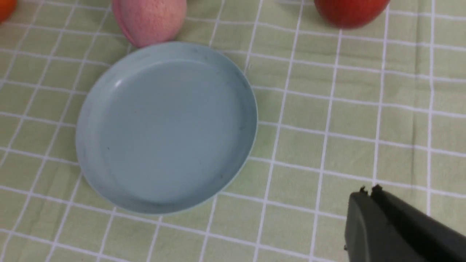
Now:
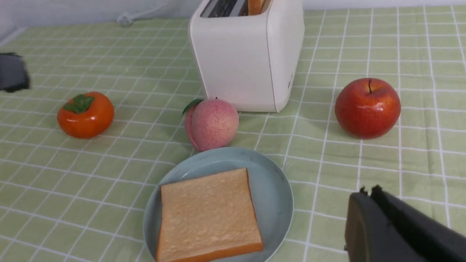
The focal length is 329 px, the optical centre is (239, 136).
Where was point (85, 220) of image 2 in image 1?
[5, 140]
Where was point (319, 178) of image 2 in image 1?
[288, 83]
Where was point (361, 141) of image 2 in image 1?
[340, 32]
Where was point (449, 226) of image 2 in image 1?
[429, 138]
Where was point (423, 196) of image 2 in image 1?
[405, 102]
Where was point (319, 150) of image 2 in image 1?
[289, 44]
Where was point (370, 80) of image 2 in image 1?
out of view
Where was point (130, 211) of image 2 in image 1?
[59, 127]
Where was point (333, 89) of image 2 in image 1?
out of view
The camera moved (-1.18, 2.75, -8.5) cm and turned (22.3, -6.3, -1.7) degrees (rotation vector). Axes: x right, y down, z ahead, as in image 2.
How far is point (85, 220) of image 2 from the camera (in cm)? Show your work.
In image 1: (5, 140)
Lens distortion: small
Without the rotation = (5, 140) rotated by (-22.3, 6.3, 1.7) degrees = (39, 264)
Shift in x = 39 - 85 = -46 px
Pixels from centre = 39 - 239 = -200 px
Depth = (focal length * move right - pixels from centre * move ahead) / shift = (329 * (-1.18) - (-200) * (-8.5)) / (-46) = (-388.22 - 1700) / (-46) = -2088.22 / (-46) = 45.4 cm
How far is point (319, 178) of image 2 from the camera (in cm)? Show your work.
In image 1: (288, 83)
Lens distortion: small
Without the rotation = (288, 83) rotated by (-22.3, 6.3, 1.7) degrees = (327, 215)
Shift in y = 215 - 178 = 37 px
Pixels from centre = 215 - 136 = 79 px
Depth = (focal length * move down - pixels from centre * move ahead) / shift = (329 * 2.75 - 79 * (-8.5)) / 37 = (904.75 - (-671.5)) / 37 = 1576.25 / 37 = 42.6 cm
